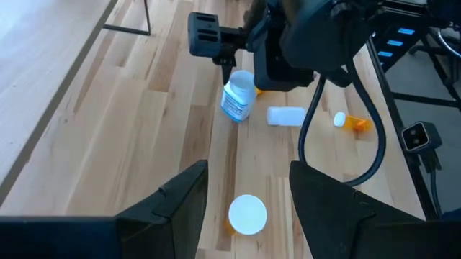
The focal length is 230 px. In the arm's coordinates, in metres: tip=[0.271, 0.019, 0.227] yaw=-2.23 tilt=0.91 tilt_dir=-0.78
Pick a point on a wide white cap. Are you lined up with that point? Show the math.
Wide white cap: at (340, 117)
Where the gripper would land if lowered straight down: (215, 239)
Error right in the picture ≈ 0.226 m
Error up in the picture ≈ 0.208 m
Picture right, in the arm's axes = (cos(yaw), sin(yaw)) = (cos(-2.23), sin(-2.23)) = (-0.612, -0.790)
Picture up, in the arm's axes = (-sin(yaw), cos(yaw)) = (0.790, -0.612)
Move = error right × picture right + error up × picture up = 0.226 × (-0.612, -0.790) + 0.208 × (0.790, -0.612) = (0.026, -0.306) m
Target = tip + move = (0.271, 0.019) + (0.026, -0.306) = (0.297, -0.287) m
Length of the move = √(0.026² + (-0.306)²) = 0.307 m
Lined up (within 0.02 m)? 0.307 ≥ 0.02, so no
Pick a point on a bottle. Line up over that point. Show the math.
Bottle: at (239, 94)
Where the gripper would land if lowered straight down: (215, 239)
Error right in the picture ≈ 0.026 m
Error up in the picture ≈ 0.196 m
Picture right, in the arm's axes = (cos(yaw), sin(yaw)) = (cos(-2.23), sin(-2.23)) = (-0.612, -0.790)
Picture up, in the arm's axes = (-sin(yaw), cos(yaw)) = (0.790, -0.612)
Move = error right × picture right + error up × picture up = 0.026 × (-0.612, -0.790) + 0.196 × (0.790, -0.612) = (0.139, -0.140) m
Target = tip + move = (0.271, 0.019) + (0.139, -0.140) = (0.410, -0.121) m
Length of the move = √(0.139² + (-0.140)²) = 0.197 m
Lined up before moving (within 0.02 m)? 0.197 ≥ 0.02, so no
